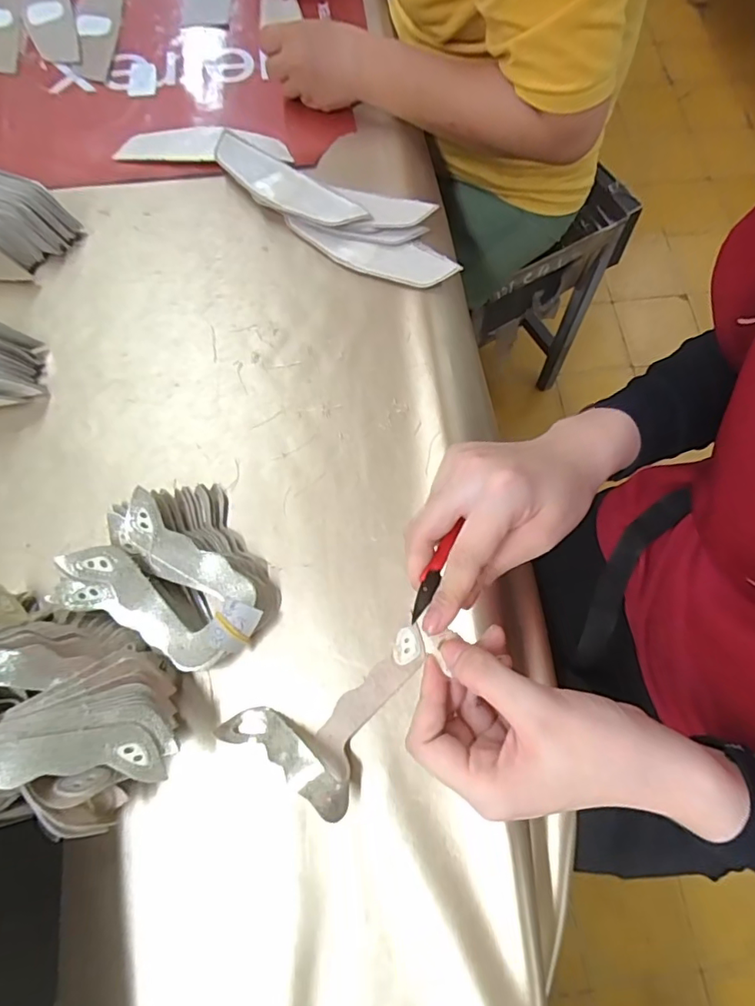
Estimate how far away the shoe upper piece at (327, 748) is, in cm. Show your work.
Edge pixels: (420, 620), (288, 788)
Physical size ~ 14.2 cm
Apparent size = sqrt((420 - 288)**2 + (788 - 620)**2) = 214 px
Focal length ~ 540 px
Distance from the camera = focal length * physical size / apparent size = 540 * 14.2 / 214 = 35.8 cm
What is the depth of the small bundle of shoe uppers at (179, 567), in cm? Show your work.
Edge pixels: (71, 611), (215, 484)
Physical size ~ 13.5 cm
Apparent size = sqrt((215 - 71)**2 + (611 - 484)**2) = 192 px
Distance from the camera = focal length * physical size / apparent size = 540 * 13.5 / 192 = 38.0 cm
